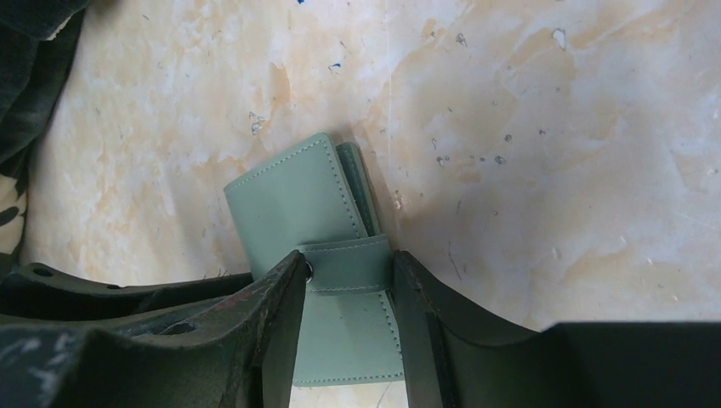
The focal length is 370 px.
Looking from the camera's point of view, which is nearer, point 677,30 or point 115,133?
point 677,30

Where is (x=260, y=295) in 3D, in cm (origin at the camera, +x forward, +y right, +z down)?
(9.5, -2.6, 2.3)

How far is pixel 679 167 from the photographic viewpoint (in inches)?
3.85

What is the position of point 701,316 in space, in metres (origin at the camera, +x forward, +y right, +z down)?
(0.101, 0.095, 0.031)

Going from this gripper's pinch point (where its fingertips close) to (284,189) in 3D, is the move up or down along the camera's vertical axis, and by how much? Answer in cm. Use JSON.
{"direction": "up", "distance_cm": 2.8}

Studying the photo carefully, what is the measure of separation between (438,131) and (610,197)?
59 millimetres

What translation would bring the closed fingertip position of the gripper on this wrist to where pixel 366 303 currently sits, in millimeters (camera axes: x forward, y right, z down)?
(4, 6, 20)

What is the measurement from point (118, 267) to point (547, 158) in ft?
1.156

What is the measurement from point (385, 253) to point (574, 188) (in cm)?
6.9

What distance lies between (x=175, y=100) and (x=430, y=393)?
22.4cm

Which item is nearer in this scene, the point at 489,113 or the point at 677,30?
the point at 677,30

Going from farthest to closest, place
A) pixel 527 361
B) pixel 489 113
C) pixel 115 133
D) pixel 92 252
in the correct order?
pixel 92 252
pixel 115 133
pixel 489 113
pixel 527 361

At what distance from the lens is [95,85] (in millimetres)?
287

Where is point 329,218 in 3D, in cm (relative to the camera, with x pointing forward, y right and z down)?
(15.4, -1.3, 0.5)

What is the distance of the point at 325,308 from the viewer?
0.532 ft

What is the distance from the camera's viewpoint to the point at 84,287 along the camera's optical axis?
0.585ft

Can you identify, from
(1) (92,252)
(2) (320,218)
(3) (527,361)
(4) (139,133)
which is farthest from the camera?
(1) (92,252)

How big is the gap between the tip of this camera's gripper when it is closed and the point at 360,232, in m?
0.011

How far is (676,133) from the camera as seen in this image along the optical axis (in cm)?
9.7

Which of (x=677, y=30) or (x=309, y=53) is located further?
(x=309, y=53)

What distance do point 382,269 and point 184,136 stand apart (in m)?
0.160

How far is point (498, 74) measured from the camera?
0.392 feet

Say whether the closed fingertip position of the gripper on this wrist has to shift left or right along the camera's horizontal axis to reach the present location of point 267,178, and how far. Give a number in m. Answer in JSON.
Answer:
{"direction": "left", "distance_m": 0.039}

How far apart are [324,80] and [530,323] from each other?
126 millimetres

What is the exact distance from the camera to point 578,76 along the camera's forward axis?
10.7 cm

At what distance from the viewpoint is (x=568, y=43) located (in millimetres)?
107

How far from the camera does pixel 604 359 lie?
32 millimetres
